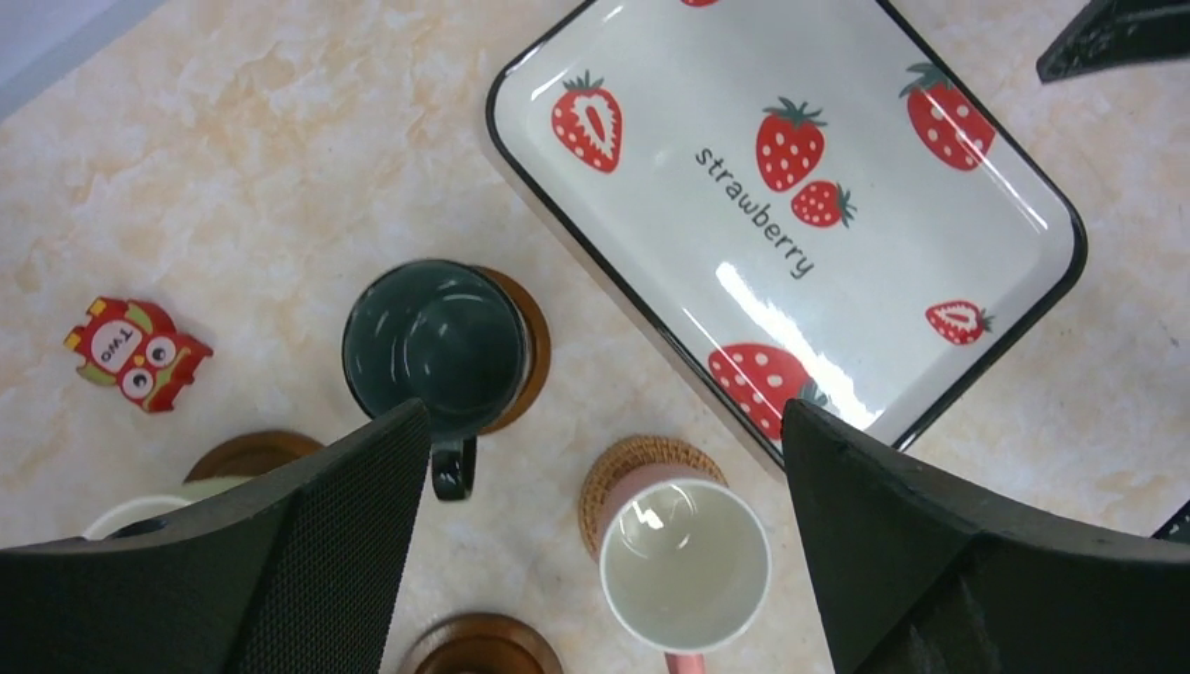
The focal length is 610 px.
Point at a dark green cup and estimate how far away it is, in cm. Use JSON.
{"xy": [435, 333], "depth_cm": 37.7}
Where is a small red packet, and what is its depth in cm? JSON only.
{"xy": [142, 357], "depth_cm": 36.5}
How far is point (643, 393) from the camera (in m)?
0.40
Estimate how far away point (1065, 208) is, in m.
0.40
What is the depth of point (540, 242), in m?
0.40
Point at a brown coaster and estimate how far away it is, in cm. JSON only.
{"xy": [482, 645], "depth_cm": 37.3}
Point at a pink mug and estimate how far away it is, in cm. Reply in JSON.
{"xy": [679, 534], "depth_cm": 38.9}
